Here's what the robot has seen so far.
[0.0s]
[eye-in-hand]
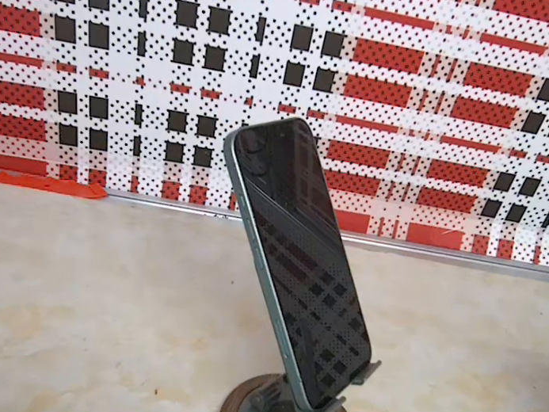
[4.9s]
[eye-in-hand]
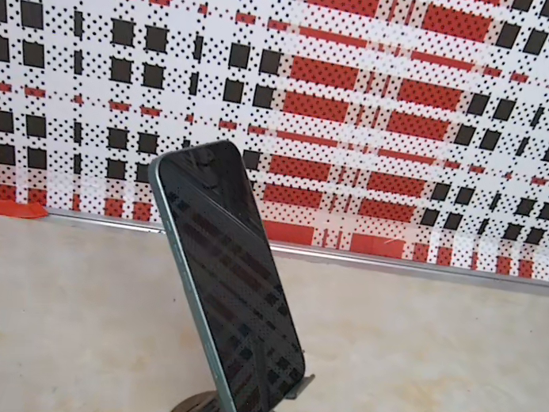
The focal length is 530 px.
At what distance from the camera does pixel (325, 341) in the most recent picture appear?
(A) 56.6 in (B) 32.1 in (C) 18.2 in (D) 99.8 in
C
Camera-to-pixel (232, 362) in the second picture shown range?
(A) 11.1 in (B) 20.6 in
A
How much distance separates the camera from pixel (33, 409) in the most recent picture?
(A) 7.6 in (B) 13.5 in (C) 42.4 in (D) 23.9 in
B
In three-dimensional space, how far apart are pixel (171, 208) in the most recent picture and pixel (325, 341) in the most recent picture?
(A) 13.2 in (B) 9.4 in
B
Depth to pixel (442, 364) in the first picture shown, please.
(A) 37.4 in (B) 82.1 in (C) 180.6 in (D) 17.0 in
D
